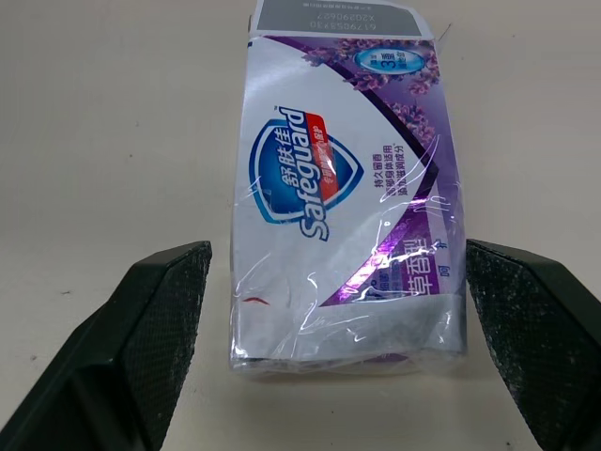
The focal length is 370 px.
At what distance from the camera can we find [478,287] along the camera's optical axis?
9.4 cm

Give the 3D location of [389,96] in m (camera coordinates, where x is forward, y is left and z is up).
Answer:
(0.108, -0.026, 0.038)

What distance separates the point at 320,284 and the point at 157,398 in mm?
41

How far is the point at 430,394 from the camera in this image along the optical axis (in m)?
0.102

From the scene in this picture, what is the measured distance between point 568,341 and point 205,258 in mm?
82

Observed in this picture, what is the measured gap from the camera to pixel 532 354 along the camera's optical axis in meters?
0.071

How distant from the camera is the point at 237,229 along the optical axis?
0.091 metres

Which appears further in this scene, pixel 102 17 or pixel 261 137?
pixel 102 17

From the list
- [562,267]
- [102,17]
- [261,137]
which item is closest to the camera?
[562,267]

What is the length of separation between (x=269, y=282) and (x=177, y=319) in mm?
22

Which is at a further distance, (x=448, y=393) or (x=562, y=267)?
(x=448, y=393)

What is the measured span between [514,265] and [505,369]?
0.95 inches

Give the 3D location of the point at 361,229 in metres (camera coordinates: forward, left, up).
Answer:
(0.093, -0.015, -0.001)

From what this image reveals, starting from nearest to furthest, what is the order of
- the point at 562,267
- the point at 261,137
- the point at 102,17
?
the point at 562,267 → the point at 261,137 → the point at 102,17

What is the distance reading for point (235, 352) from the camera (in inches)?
3.18

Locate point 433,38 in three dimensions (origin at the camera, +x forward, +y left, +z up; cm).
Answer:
(11.8, -4.3, 6.1)

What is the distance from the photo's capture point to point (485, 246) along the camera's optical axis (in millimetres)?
93

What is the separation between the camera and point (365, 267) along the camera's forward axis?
0.088m

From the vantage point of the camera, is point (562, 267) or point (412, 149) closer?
point (562, 267)

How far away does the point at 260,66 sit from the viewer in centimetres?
11.0

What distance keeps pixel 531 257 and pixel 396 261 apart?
0.094ft

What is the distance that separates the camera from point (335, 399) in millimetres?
103

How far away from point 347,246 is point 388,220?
0.013 meters
